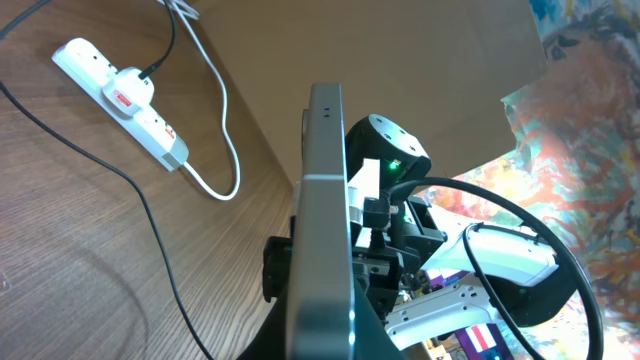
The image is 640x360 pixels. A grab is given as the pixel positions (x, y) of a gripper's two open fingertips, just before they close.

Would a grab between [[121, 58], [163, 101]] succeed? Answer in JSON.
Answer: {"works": true}

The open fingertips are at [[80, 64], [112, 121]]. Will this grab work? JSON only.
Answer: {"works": false, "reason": "misses"}

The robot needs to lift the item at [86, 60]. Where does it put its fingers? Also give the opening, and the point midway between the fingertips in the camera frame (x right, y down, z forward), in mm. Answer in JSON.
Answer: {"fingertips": [[136, 56], [165, 107]], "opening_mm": 75, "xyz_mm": [-231, -134, 439]}

